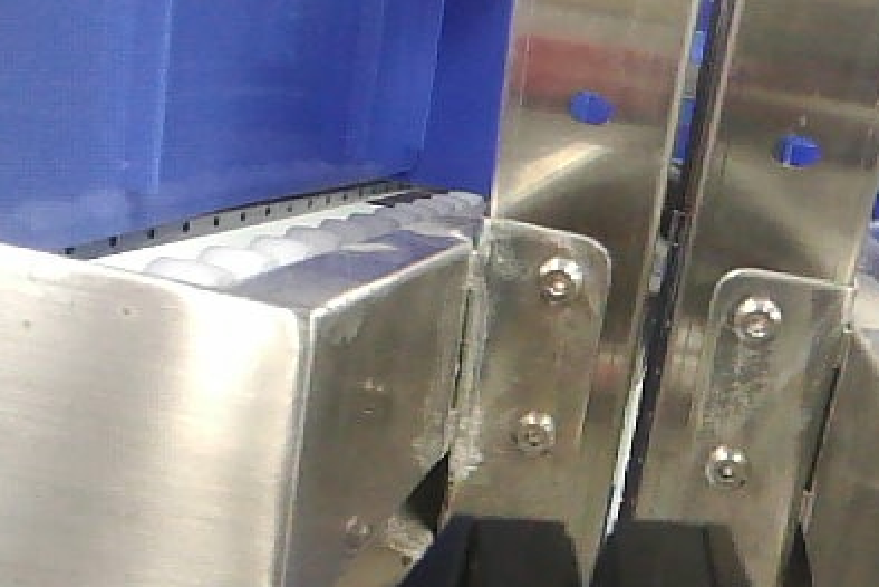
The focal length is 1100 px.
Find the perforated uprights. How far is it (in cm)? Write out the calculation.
Location: (768, 141)
Endpoints: (687, 204), (861, 243)
Size in pixels = √((861 - 687)² + (243 - 204)²) = 178 px
Real size ≈ 4.9 cm
Distance = focal length · real size / size in pixels = 1100 · 4.9 / 178 = 30.3 cm
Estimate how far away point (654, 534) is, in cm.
10.6
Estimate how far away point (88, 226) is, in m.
0.339
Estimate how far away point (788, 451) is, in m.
0.317
